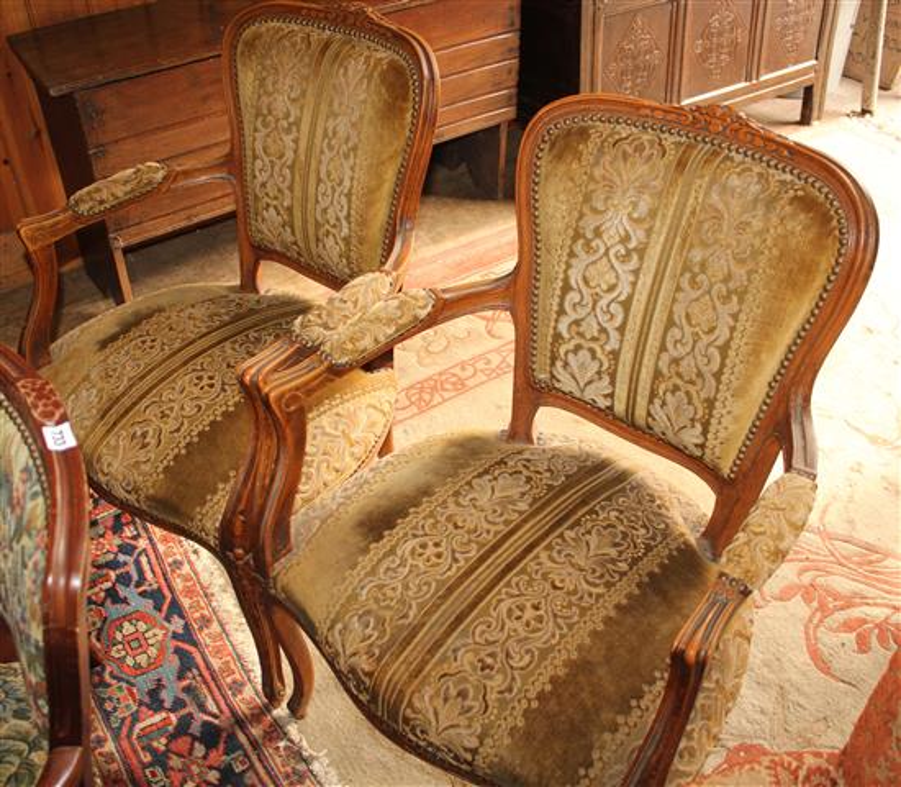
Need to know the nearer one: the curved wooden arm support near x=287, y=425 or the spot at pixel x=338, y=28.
curved wooden arm support near x=287, y=425

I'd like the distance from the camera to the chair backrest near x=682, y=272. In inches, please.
76.4

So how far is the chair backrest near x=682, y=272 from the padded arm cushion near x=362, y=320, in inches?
16.6

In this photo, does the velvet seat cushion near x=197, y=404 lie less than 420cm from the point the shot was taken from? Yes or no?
Yes.

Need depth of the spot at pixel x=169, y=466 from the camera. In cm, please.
217.2

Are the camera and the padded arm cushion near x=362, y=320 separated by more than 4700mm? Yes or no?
No.

